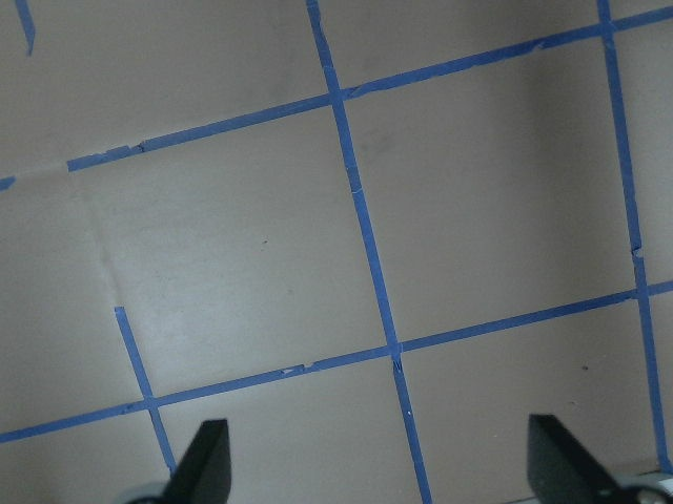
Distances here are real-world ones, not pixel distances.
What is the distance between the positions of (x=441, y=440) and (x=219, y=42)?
43.0 centimetres

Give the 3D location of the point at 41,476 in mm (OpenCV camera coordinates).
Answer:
(-309, 234, 505)

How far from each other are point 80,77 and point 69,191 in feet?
0.335

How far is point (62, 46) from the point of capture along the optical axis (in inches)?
16.66

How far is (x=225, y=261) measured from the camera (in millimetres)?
459

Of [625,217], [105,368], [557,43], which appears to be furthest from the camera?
[105,368]

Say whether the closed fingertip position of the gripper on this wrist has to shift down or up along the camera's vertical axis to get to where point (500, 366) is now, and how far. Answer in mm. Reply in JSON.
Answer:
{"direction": "down", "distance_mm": 54}

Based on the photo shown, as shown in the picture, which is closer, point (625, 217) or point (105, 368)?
point (625, 217)

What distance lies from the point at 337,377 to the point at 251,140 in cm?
24.0

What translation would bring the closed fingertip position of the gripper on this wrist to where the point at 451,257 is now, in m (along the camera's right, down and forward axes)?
(0.093, -0.052, 0.295)

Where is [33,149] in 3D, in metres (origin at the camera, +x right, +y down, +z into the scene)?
(-0.276, -0.093, 0.441)

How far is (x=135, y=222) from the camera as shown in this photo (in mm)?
452

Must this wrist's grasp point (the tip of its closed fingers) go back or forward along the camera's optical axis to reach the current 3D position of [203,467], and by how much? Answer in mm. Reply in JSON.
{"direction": "back", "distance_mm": 41}

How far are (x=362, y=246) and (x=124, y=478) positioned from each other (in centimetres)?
34.5

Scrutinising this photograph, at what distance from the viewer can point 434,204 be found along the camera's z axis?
44.6cm

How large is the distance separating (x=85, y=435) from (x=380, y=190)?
0.385 metres

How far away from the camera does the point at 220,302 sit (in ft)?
1.531

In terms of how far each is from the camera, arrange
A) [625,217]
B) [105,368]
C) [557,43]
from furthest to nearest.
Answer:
[105,368] > [625,217] > [557,43]

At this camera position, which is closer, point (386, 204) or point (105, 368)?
point (386, 204)

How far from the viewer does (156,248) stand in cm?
45.7

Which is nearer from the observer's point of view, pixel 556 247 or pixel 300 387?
pixel 556 247

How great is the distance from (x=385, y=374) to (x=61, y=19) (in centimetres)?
43.3

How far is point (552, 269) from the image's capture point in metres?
0.456

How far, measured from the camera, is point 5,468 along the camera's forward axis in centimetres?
50.4

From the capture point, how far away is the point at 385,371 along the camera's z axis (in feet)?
1.570

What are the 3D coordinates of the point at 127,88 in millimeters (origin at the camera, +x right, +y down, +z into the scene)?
(-185, -144, 430)

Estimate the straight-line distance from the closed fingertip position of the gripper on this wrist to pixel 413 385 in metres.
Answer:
0.335
